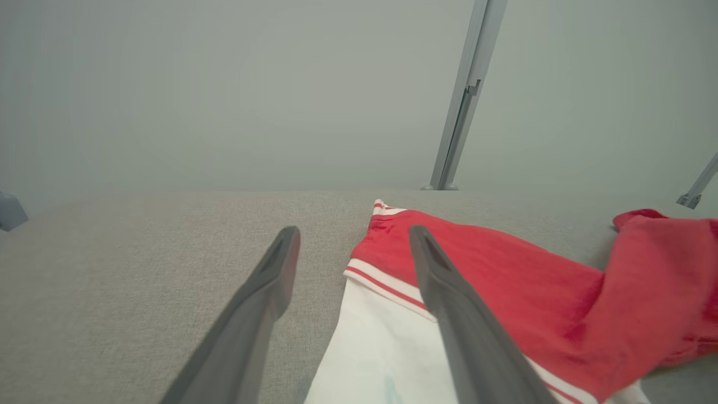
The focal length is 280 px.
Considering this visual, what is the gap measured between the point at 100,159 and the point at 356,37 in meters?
0.574

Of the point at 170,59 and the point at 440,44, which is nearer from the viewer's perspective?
the point at 170,59

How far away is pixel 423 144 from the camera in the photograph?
675 millimetres

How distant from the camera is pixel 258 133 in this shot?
582 mm

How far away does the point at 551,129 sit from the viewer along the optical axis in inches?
28.18

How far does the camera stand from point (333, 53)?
0.533 metres

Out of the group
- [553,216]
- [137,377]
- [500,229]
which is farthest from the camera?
[553,216]

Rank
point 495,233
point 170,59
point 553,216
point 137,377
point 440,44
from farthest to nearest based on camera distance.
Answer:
point 440,44 > point 170,59 > point 553,216 > point 495,233 > point 137,377

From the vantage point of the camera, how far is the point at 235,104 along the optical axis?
544mm

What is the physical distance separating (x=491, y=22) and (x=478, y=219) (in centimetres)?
49.0

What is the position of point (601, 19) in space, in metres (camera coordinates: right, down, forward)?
(0.546, -0.445, 0.582)

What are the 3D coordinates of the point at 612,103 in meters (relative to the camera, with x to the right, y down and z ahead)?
(0.674, -0.300, 0.701)

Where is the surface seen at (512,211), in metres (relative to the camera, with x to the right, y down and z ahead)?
(0.207, -0.005, 0.367)

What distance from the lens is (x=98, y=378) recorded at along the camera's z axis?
148mm

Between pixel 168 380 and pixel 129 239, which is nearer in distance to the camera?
pixel 168 380

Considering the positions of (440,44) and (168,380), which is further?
(440,44)

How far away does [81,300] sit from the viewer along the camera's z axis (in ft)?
0.629

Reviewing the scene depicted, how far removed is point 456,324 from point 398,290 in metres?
0.134

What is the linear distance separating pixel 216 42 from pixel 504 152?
71.2cm

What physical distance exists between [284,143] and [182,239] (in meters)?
0.388

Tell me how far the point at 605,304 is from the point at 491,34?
0.615 metres

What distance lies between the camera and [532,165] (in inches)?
30.31

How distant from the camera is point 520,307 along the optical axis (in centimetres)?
19.0
